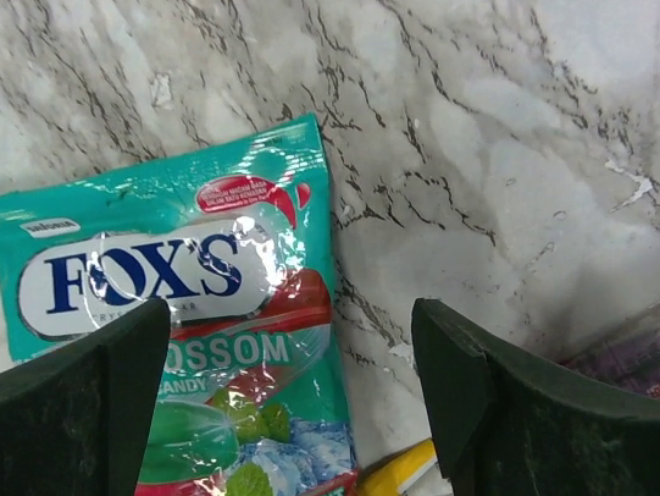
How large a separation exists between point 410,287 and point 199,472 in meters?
0.096

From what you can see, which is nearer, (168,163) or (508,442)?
(508,442)

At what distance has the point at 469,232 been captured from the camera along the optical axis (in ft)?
0.514

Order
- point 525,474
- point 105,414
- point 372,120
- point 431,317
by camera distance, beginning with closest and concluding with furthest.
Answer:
point 525,474 < point 105,414 < point 431,317 < point 372,120

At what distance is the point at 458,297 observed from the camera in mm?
165

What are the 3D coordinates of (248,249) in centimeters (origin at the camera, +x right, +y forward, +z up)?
(-2.6, 15.3, -0.1)

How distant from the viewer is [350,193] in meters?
0.158

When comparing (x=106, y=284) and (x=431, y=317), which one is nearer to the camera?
(x=431, y=317)

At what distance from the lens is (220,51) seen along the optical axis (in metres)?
0.150

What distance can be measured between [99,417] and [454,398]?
0.077 m

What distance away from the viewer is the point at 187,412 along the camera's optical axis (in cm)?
16.0

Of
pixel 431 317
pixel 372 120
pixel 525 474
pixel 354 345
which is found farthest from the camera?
pixel 354 345

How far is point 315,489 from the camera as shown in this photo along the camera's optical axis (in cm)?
15.8

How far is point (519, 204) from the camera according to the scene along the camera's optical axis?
0.496 ft

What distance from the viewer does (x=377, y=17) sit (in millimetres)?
139

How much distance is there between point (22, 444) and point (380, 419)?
0.140 metres

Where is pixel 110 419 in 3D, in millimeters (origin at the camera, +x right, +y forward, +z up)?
(-47, 101, -37)

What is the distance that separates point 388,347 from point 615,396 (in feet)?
0.342

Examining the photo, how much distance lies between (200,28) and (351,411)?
145 millimetres

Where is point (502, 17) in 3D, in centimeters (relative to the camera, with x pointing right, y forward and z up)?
(4.8, 13.5, 6.4)

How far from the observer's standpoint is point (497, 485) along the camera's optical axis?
0.286 ft

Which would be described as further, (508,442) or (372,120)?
(372,120)

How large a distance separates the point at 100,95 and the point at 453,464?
6.13 inches
